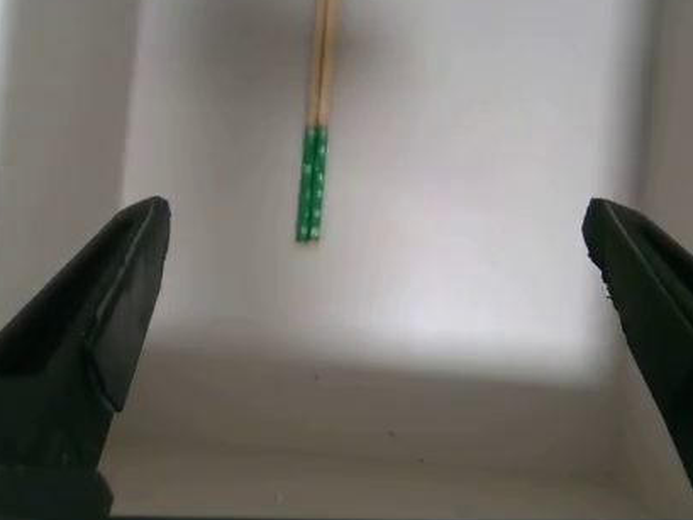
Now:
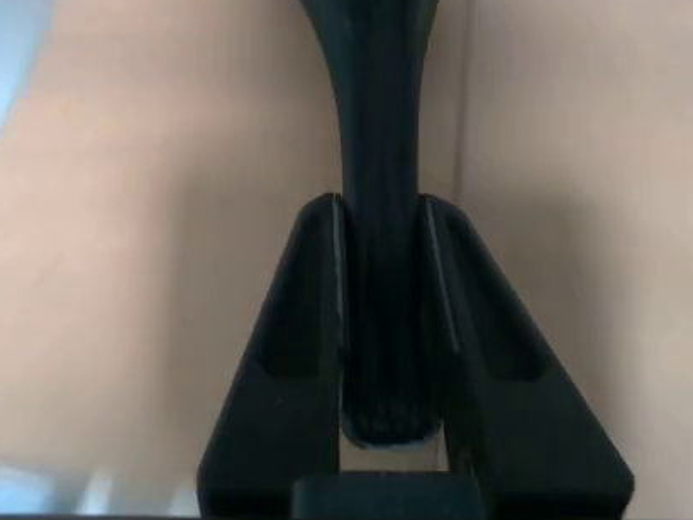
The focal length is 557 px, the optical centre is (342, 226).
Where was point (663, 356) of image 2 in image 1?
out of view
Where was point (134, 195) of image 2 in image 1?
out of view
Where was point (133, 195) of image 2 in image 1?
out of view
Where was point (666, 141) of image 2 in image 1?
out of view
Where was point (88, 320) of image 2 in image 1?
out of view
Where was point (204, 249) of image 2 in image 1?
out of view
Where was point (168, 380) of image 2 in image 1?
out of view
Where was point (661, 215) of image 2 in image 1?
out of view
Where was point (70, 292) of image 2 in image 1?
out of view
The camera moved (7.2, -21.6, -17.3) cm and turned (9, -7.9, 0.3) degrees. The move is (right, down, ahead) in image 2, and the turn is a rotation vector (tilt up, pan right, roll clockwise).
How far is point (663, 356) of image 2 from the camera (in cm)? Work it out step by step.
Match in image 1: out of view, so can't triangulate
Estimated depth ≈ 14.4 cm
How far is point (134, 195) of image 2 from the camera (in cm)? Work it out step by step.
Match in image 1: out of view, so can't triangulate
Estimated depth ≈ 16.0 cm
